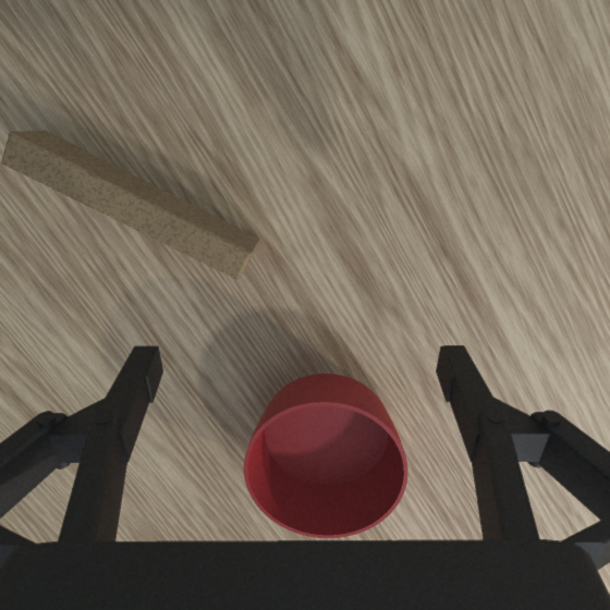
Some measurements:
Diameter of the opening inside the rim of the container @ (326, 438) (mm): 69
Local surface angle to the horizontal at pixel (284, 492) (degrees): 82
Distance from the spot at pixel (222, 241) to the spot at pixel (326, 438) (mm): 115
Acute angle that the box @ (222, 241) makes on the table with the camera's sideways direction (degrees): 27
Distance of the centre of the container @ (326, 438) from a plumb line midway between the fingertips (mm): 74
